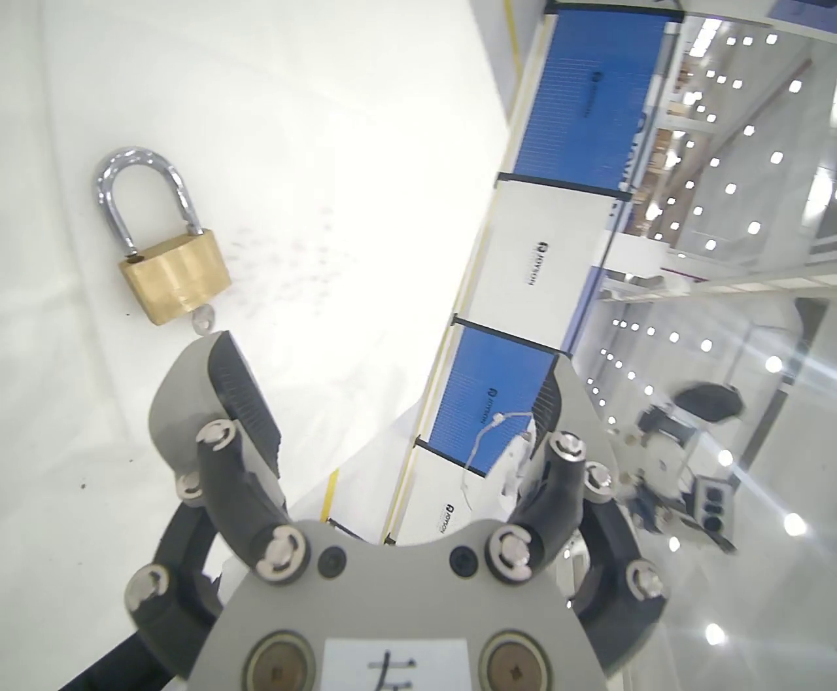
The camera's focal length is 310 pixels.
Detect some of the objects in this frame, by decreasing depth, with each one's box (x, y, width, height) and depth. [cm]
- white partition panel: [392, 447, 93, 99], 405.0 cm
- blue partition panel: [428, 327, 128, 147], 332.9 cm
- white partition panel: [462, 181, 151, 167], 288.2 cm
- blue partition panel: [513, 9, 157, 181], 253.6 cm
- brass padlock: [95, 147, 136, 178], 15.0 cm

